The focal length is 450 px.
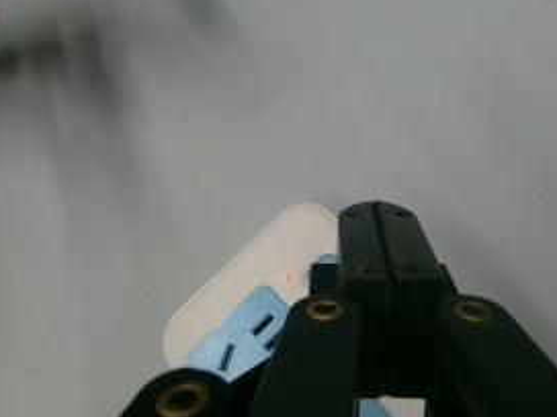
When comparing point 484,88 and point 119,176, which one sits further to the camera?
point 119,176

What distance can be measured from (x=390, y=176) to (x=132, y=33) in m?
0.197

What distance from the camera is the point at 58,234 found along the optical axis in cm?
22.6

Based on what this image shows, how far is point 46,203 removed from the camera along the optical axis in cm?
23.9

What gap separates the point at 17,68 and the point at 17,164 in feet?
0.280

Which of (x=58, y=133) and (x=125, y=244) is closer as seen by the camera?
(x=125, y=244)

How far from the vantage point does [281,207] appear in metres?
0.191

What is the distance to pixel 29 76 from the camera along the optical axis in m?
0.298

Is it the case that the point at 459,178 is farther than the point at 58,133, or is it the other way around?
the point at 58,133

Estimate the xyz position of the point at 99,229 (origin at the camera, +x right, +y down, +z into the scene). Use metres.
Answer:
(-0.083, 0.010, 0.219)

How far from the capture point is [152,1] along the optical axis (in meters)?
0.297

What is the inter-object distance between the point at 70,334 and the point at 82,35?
20.0 centimetres

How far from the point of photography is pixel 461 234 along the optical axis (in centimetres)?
15.9

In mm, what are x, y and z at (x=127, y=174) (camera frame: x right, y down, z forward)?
(-73, -17, 229)

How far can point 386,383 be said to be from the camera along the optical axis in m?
0.076

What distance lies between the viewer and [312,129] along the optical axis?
0.671 feet

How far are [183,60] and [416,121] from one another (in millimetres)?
141

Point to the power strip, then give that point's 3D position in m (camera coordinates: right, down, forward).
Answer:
[232, 313], at (-0.014, 0.033, 0.144)
